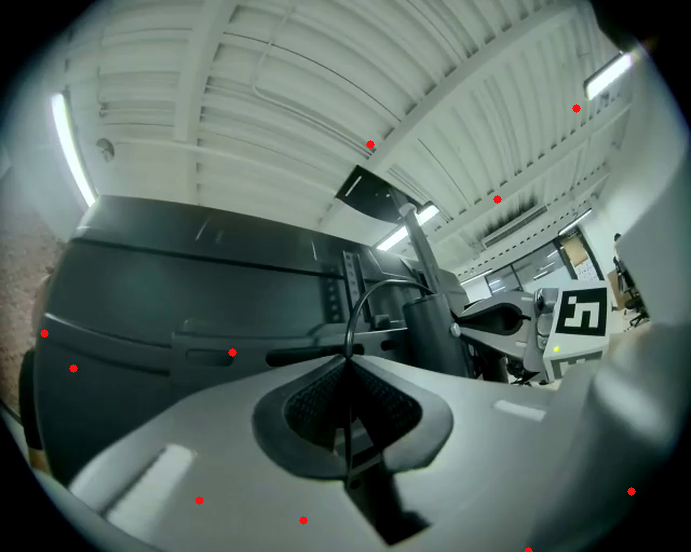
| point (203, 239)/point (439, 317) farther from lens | point (203, 239) |
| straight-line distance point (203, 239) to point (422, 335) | 0.298 meters |
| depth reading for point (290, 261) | 0.244 meters |
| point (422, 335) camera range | 0.144 meters |
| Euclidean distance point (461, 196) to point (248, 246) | 2.473 meters |
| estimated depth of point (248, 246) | 0.220 meters |
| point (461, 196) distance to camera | 1.743 meters |
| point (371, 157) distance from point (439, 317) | 1.531 meters |
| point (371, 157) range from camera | 1.222 meters |
